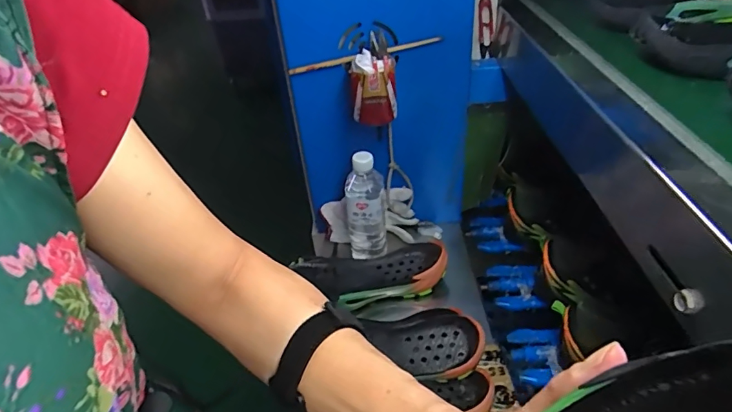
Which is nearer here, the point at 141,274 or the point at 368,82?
the point at 141,274

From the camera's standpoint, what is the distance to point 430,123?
0.864m

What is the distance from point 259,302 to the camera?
0.336 meters

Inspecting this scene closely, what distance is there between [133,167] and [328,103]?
522 mm

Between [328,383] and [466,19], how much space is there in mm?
619

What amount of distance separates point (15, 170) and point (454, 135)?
0.727 meters

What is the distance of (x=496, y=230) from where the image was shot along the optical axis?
0.905 meters

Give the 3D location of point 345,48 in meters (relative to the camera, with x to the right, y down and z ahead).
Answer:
(-0.032, -0.241, 0.714)

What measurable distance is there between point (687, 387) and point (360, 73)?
0.564 metres

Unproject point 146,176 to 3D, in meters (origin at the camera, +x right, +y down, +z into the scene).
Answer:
(-0.126, -0.017, 0.268)

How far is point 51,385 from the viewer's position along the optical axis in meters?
0.171

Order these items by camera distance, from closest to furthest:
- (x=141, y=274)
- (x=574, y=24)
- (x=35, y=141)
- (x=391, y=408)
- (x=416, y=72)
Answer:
(x=35, y=141) → (x=391, y=408) → (x=141, y=274) → (x=574, y=24) → (x=416, y=72)

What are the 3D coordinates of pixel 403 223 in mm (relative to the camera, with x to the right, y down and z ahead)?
(72, 32, 885)

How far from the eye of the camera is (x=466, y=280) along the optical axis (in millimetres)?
824

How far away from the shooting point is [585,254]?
2.323 feet

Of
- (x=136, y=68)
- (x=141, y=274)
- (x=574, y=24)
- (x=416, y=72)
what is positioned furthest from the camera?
(x=416, y=72)

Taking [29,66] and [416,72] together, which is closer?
[29,66]

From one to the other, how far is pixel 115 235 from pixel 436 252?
0.570 metres

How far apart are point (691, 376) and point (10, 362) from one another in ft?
0.739

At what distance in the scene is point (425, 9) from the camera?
0.781m

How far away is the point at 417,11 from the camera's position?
0.793m

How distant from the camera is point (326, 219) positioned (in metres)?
0.864
